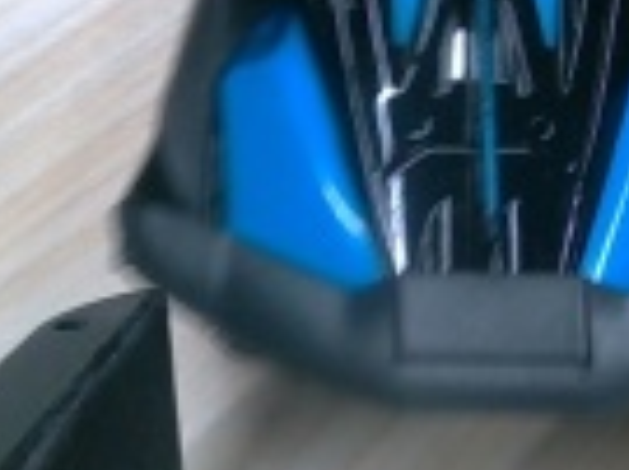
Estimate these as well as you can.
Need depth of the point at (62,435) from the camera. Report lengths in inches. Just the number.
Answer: 2.8
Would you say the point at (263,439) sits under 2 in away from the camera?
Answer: Nope.
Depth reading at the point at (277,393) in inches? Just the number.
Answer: 4.8
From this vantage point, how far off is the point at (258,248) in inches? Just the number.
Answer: 3.8
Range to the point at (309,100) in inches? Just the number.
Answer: 4.2
